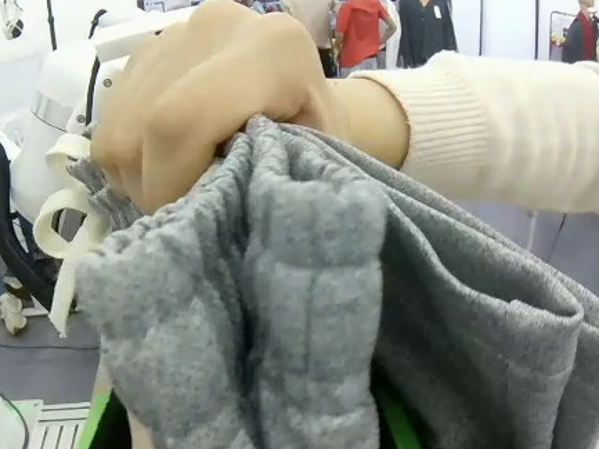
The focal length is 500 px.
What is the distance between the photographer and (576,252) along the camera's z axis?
9.229 feet

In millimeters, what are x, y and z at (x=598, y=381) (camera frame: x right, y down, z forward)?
(59, 29, 83)

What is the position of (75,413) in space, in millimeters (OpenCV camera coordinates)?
(-410, 345, 812)

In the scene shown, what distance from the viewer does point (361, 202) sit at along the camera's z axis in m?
0.077

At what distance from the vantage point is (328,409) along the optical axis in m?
0.084

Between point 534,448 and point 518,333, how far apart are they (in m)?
0.029

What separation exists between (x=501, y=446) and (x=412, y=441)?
21mm

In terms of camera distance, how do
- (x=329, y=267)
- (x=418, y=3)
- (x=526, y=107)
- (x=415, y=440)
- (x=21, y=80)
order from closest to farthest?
(x=329, y=267), (x=415, y=440), (x=526, y=107), (x=21, y=80), (x=418, y=3)

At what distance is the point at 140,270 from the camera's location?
0.076 meters

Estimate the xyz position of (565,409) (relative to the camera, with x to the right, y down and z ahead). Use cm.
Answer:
(5.6, 3.7, 9.0)

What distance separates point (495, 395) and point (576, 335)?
0.023 m

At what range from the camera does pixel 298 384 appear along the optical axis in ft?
0.279

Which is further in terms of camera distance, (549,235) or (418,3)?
(418,3)

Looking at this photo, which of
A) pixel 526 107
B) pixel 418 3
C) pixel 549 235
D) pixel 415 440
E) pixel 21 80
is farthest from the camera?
pixel 418 3

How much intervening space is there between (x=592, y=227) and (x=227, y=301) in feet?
12.058

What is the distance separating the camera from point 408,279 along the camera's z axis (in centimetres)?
10.9

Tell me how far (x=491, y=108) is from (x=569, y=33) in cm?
415.9

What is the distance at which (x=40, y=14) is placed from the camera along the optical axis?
6.955 ft

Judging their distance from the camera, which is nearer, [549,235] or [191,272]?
[191,272]

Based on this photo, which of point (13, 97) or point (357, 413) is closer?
point (357, 413)

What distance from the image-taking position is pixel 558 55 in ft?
14.403

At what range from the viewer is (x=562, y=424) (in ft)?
0.297
